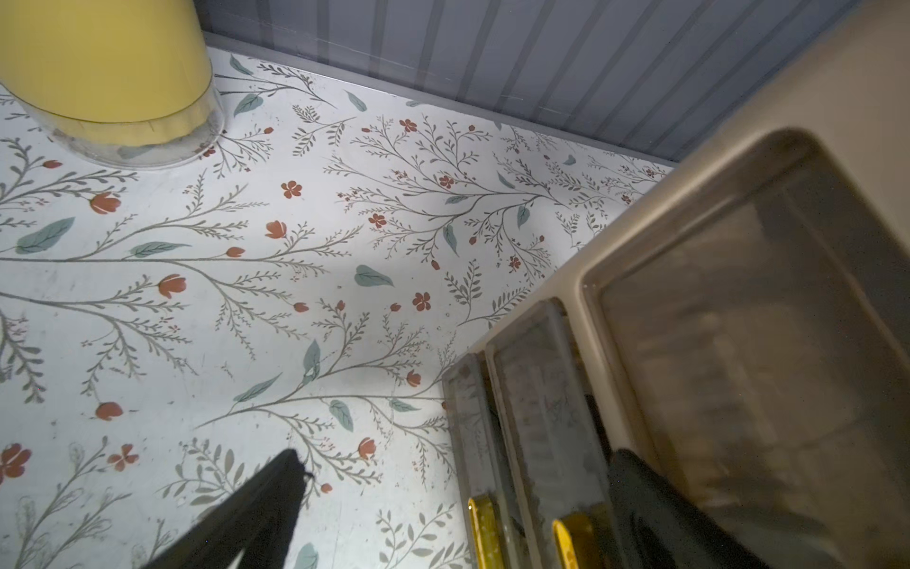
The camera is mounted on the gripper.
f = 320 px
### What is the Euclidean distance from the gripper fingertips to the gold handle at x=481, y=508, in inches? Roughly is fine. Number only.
4

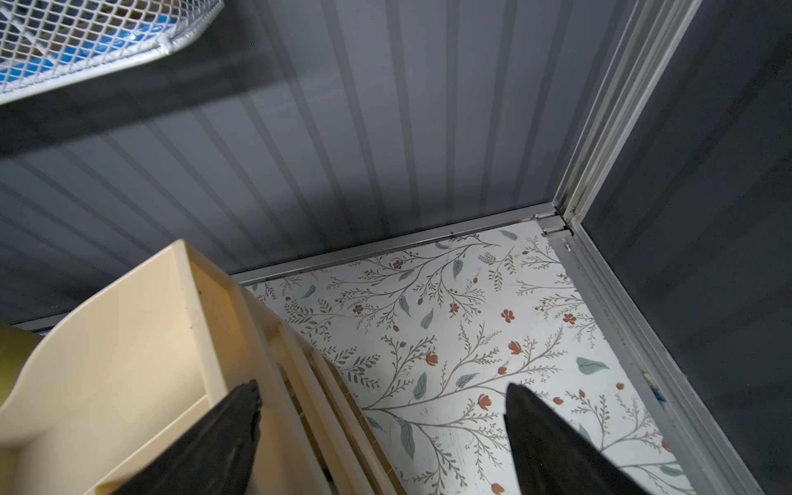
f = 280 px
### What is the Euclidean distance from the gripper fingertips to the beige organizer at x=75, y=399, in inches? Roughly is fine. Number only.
8

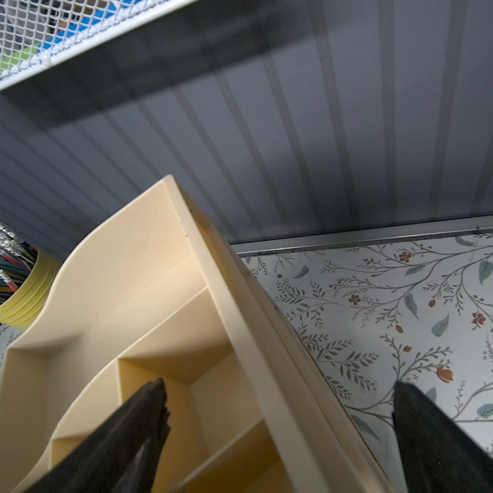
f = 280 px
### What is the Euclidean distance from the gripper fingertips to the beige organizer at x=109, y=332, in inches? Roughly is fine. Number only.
7

